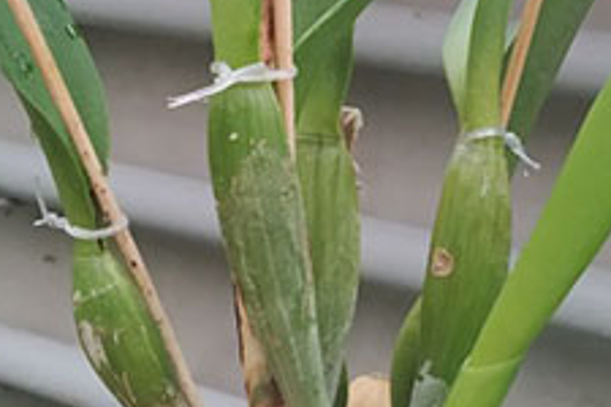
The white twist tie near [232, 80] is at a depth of 388 millimetres.
